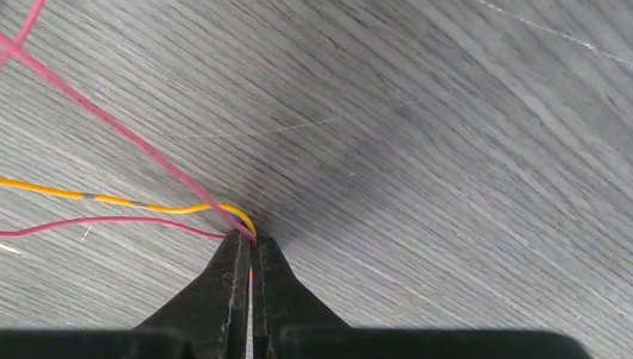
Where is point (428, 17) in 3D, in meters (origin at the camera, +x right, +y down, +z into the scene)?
(0.023, -0.033, 0.109)

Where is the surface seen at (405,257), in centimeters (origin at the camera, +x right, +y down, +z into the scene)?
(2.6, 2.3, 15.7)

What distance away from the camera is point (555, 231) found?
151mm

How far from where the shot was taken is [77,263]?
0.158 meters

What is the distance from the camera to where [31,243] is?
15.1 cm

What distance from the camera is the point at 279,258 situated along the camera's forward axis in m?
0.118

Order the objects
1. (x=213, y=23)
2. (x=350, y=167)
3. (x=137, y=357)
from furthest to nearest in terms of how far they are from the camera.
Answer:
(x=350, y=167)
(x=213, y=23)
(x=137, y=357)

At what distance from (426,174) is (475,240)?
3.0cm

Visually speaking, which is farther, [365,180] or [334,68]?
[365,180]

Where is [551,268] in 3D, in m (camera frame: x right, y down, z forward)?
(0.070, 0.027, 0.161)

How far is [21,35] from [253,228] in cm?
7.7

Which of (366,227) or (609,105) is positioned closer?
(609,105)

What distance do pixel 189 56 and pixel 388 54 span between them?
44 mm

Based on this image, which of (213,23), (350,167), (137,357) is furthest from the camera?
(350,167)

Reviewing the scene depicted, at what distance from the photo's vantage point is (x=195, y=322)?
0.261ft

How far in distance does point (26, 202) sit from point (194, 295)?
78 mm

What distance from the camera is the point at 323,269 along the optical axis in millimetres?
160

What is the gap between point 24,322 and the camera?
17.8 centimetres

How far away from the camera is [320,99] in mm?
121

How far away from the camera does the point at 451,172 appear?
0.137 meters

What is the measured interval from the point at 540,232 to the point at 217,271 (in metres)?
0.095

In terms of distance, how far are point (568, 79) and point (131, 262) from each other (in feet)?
0.425

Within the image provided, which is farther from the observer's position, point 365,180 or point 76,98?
point 365,180
